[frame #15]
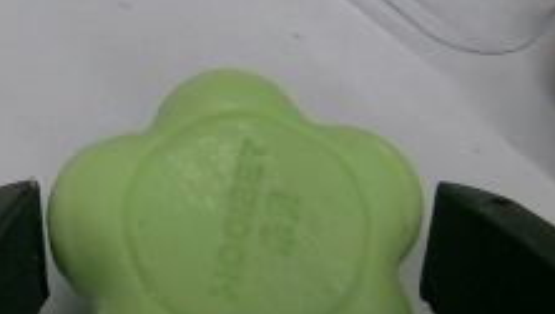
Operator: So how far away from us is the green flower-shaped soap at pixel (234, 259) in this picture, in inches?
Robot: 3.2 inches
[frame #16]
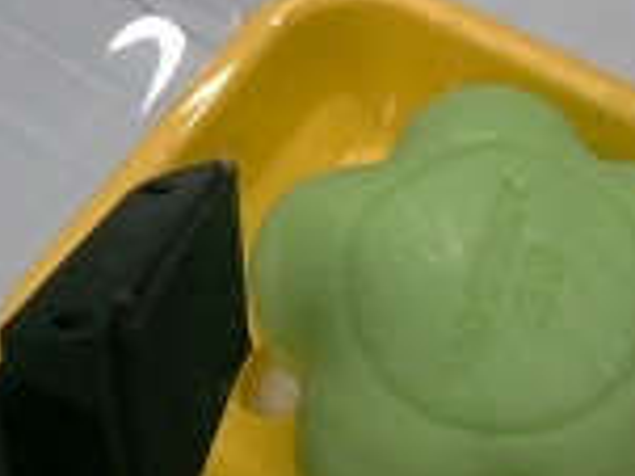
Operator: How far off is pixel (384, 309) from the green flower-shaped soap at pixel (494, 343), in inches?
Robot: 0.5 inches
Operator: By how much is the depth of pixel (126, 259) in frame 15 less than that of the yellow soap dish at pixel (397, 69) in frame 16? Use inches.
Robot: 2.8 inches
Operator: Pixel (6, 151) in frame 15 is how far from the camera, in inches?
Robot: 4.7 inches
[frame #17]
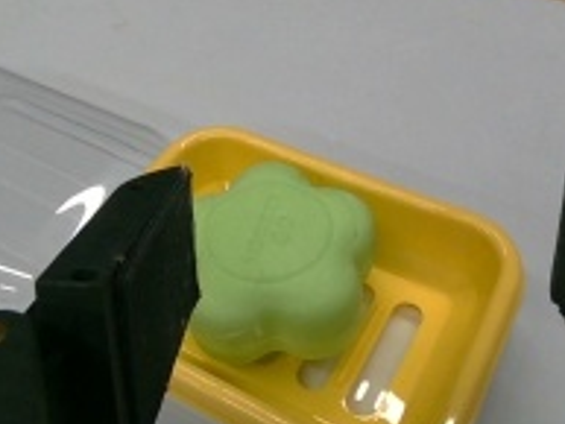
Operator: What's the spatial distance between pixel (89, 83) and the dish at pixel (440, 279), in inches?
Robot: 7.9 inches
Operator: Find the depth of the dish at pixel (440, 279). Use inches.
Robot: 8.3 inches
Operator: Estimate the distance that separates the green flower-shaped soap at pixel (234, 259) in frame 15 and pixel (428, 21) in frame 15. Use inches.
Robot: 4.2 inches
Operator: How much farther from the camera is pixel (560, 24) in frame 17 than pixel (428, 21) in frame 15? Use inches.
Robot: 6.4 inches
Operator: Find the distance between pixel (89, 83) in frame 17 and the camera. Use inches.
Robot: 12.4 inches
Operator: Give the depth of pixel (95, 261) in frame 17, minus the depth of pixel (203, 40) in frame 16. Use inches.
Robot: -4.6 inches
